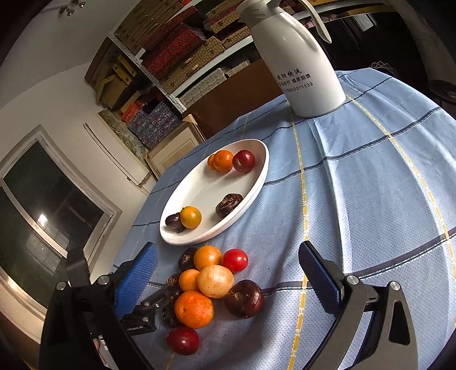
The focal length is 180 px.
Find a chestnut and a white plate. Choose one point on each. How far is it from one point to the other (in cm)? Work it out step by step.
Chestnut: at (231, 201), depth ~ 24.8 cm
White plate: at (203, 188), depth ~ 39.8 cm
Difference across the image ~ 6.7 cm
Depth difference = 39.8 - 24.8 = 15.0 cm
Straight-line distance = sqrt(difference across the image**2 + depth difference**2) = sqrt(6.7**2 + 15.0**2) = 16.4 cm
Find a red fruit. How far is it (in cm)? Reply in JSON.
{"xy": [235, 260], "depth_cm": 18.6}
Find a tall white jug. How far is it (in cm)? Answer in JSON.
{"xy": [301, 68], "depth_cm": 25.0}
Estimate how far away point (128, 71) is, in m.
1.039
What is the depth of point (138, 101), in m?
1.335
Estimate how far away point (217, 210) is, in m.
0.262
